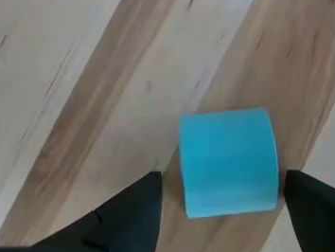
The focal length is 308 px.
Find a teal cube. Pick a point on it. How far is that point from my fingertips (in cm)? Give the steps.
Where the fingertips would meet: pixel (230, 183), depth ≈ 10.9 cm
Teal cube: pixel (229, 162), depth ≈ 9.6 cm
Forward = object depth − fingertip depth = 9.6 − 10.9 = -1.3 cm
Right of the fingertips ≈ -0.1 cm
Down from the fingertips ≈ -0.9 cm
Straight-line distance = √(forward² + right² + down²) = √((-1.3)² + (-0.1)² + (-0.9)²) = 1.6 cm
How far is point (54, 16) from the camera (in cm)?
11.2
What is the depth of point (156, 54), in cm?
11.2
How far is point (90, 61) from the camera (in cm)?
11.2
